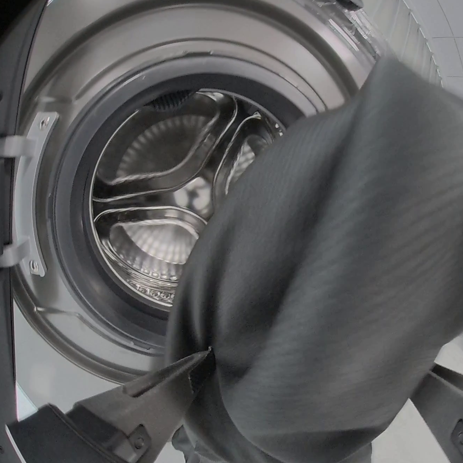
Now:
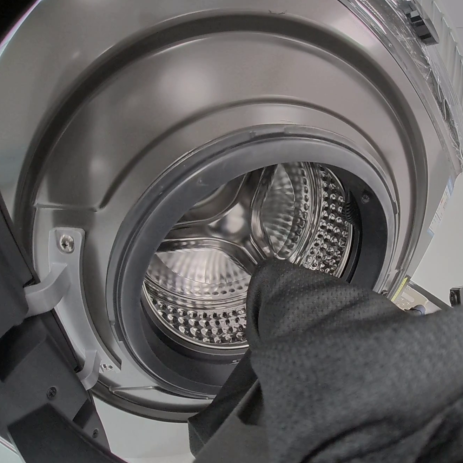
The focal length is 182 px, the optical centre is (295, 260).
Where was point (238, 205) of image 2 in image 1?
[205, 180]
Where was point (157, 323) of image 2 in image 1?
[97, 250]
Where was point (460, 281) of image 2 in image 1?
hidden
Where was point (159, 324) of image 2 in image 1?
[99, 253]
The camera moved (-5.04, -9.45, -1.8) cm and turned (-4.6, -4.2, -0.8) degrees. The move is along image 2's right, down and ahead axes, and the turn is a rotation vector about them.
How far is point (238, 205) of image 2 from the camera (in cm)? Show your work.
Match in image 1: (205, 180)
Lens distortion: too large to triangulate
Estimated depth: about 36.9 cm
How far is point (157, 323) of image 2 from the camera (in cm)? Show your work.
Match in image 1: (97, 250)
Lens distortion: too large to triangulate
Estimated depth: about 16.5 cm
